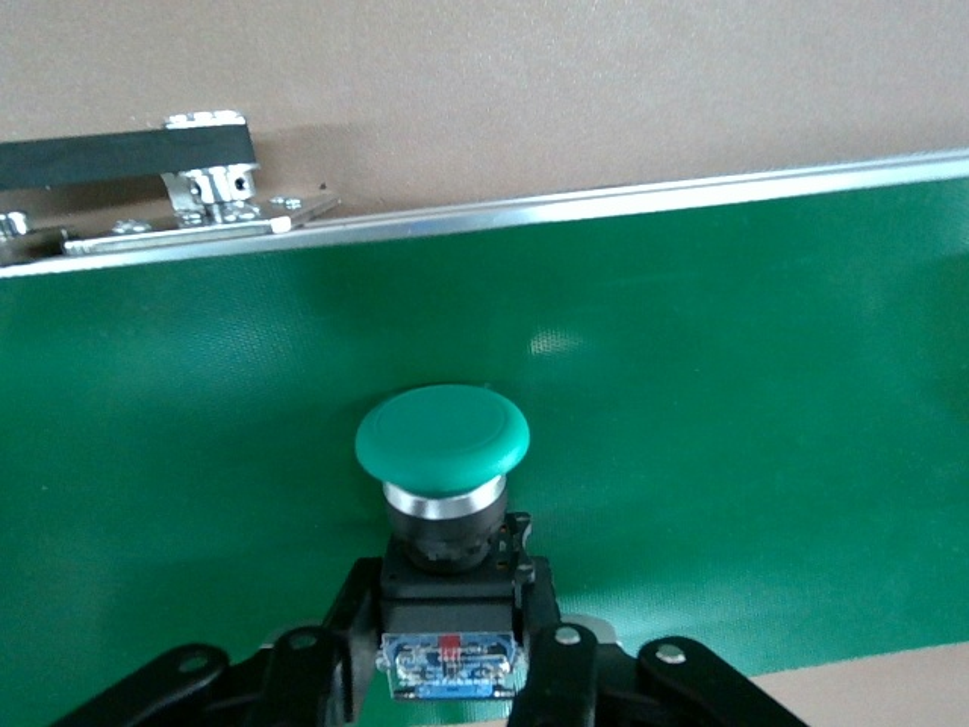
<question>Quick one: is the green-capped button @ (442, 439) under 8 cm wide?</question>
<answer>yes</answer>
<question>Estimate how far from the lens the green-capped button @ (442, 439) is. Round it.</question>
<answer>It's about 5 in away.</answer>
